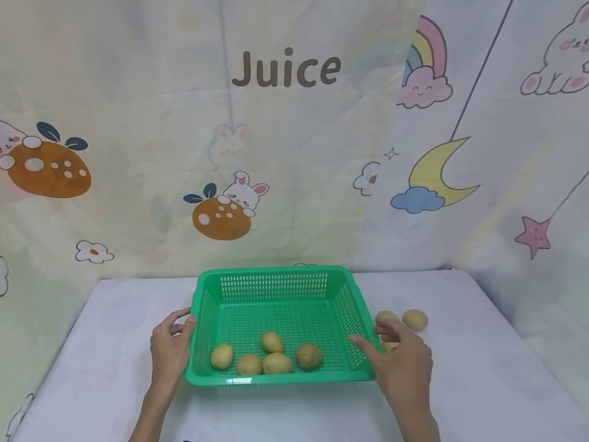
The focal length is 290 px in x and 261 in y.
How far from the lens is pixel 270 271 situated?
0.671 m

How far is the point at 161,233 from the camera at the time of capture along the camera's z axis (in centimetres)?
62.6

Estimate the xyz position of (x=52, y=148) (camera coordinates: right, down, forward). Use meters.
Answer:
(-0.418, -0.139, 0.443)

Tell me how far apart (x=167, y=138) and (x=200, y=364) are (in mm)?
453

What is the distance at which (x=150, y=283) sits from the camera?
74.8cm

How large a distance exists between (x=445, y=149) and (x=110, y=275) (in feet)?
2.796

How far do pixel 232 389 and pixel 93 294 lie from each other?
0.448 meters

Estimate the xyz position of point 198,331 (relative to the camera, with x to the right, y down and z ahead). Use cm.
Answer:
(-18.2, 23.4, 52.4)

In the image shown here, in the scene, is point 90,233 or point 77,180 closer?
point 77,180

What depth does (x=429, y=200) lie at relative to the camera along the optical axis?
667 millimetres

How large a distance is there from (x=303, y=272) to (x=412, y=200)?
297mm

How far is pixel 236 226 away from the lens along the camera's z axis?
0.642 meters

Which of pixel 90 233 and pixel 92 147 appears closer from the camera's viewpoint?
pixel 92 147

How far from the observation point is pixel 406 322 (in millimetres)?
670

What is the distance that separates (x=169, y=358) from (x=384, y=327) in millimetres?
362

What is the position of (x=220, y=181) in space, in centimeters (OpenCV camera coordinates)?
(-14.9, -8.9, 56.1)

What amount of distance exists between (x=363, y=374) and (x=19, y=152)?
0.770 meters

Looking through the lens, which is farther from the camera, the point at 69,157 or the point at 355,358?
the point at 355,358

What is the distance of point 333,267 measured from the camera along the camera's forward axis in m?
0.691

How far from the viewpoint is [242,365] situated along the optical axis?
535mm

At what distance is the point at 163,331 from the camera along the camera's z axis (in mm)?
490
